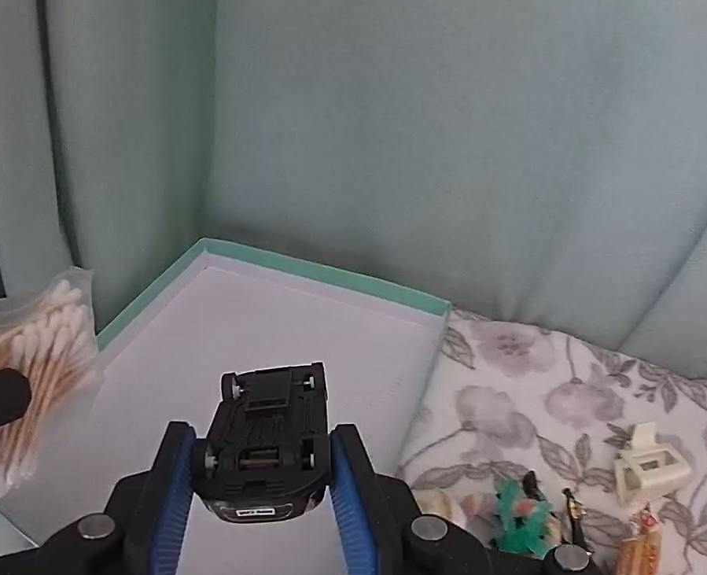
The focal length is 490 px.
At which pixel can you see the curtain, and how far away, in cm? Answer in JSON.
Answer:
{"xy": [405, 31], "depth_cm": 28.5}

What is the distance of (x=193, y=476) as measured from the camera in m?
0.10

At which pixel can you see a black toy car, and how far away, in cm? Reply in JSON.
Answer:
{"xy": [267, 424], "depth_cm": 12.0}

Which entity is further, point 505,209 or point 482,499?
point 505,209

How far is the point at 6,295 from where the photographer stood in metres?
0.27

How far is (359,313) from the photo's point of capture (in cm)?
40.5

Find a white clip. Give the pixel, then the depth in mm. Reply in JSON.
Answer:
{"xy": [650, 463], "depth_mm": 267}

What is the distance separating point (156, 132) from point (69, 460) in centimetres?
24.9

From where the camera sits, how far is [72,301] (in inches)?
6.75

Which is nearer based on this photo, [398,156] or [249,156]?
[398,156]

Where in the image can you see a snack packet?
[641, 558]

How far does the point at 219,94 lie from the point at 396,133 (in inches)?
5.68

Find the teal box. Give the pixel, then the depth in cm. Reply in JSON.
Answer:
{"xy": [436, 323], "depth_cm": 38.9}

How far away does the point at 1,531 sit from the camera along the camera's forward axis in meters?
0.22

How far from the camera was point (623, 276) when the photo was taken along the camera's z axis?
0.34 metres

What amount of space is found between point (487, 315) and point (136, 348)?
0.30 m

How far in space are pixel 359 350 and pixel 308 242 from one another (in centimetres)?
11.1

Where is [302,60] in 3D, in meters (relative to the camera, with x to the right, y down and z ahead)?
(-0.030, -0.162, 0.318)

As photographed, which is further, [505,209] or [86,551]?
[505,209]

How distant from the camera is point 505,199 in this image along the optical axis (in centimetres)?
34.2

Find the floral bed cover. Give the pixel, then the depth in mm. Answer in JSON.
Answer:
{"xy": [602, 408], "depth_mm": 337}

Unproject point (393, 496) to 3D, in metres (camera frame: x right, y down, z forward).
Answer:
(0.010, 0.043, 0.094)

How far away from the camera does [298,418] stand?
12.1cm
